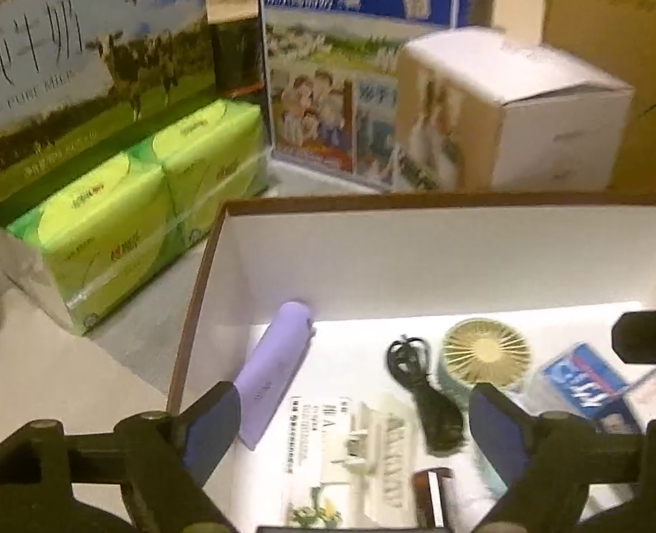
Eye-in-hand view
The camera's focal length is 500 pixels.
The distance from the camera to the white carton @ column 518, row 104 comes out to 278 millimeters.
The camera is separated from the purple case @ column 278, row 375 by 326 millimeters.
In this image, the depth of the small green handheld fan @ column 485, row 351 is roughly 316 millimeters.
The straight-line distance between the blue-and-white packet @ column 589, row 385 and the purple case @ column 278, row 375 is 205 millimeters.
The depth at the point at column 152, row 23 is 394 millimeters.
When the point at column 426, row 229 and the point at column 179, row 242 are compared by camera distance, the farther is the point at column 179, row 242.
The distance of the small green handheld fan @ column 485, row 351 from the white carton @ column 518, row 104 is about 158 millimeters.
The distance from the camera to the blue-and-white packet @ column 589, row 385 comes out to 291 millimeters.
